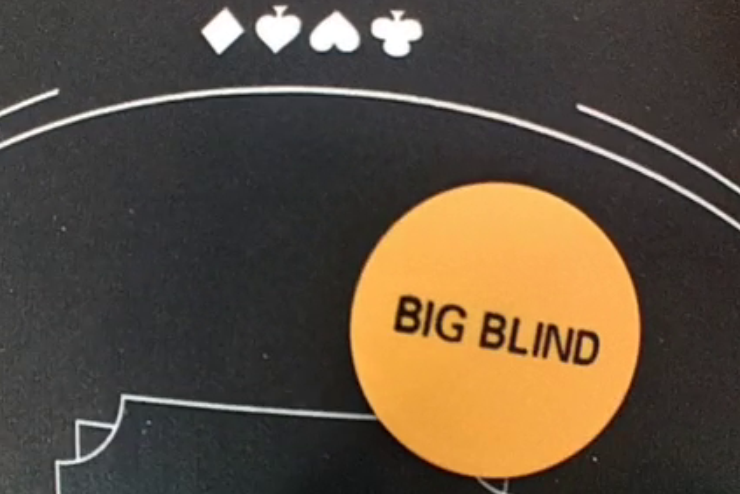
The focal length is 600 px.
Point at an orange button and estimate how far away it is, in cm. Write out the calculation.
Location: (495, 319)
Edge pixels: (495, 183), (495, 477)
Span in pixels = 477 - 183 = 294 px
Physical span ≈ 4.9 cm
Depth = focal length × physical span / span in pixels = 600 × 4.9 / 294 = 10.0 cm
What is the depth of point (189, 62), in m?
0.10
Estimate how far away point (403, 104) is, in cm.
10.3
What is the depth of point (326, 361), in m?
0.10
